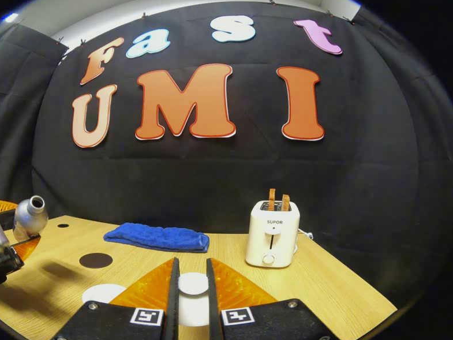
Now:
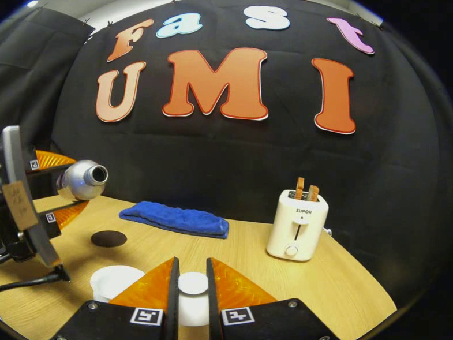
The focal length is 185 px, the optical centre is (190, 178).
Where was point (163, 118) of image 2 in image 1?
[136, 141]
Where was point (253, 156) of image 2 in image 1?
[224, 171]
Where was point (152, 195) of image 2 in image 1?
[132, 217]
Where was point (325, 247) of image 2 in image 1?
[305, 251]
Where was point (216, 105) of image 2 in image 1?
[185, 126]
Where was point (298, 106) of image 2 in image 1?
[264, 118]
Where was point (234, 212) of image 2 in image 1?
[214, 226]
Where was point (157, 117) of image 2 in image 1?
[131, 141]
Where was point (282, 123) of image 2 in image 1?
[250, 137]
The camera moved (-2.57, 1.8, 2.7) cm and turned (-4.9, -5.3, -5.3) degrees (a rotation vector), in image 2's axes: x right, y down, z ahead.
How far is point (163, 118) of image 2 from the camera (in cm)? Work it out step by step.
Match in image 1: (136, 141)
Lens distortion: too large to triangulate
Estimated depth ≈ 64.8 cm
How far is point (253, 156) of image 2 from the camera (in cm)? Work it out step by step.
Match in image 1: (224, 171)
Lens distortion: too large to triangulate
Estimated depth ≈ 54.9 cm
